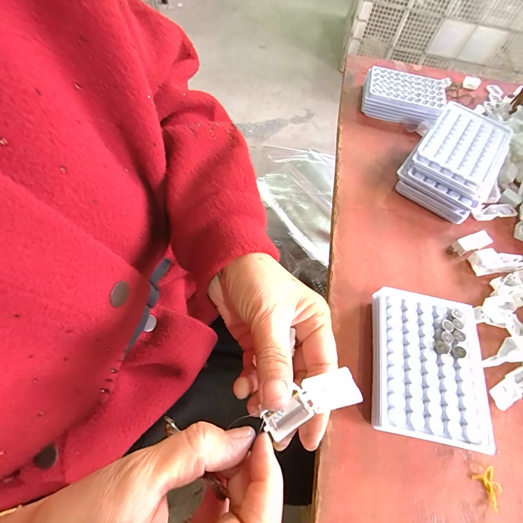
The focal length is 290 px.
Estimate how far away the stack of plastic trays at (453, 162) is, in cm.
39.2
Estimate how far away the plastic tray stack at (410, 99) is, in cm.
47.5
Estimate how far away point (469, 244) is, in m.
0.355
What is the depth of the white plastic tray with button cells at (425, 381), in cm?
27.2
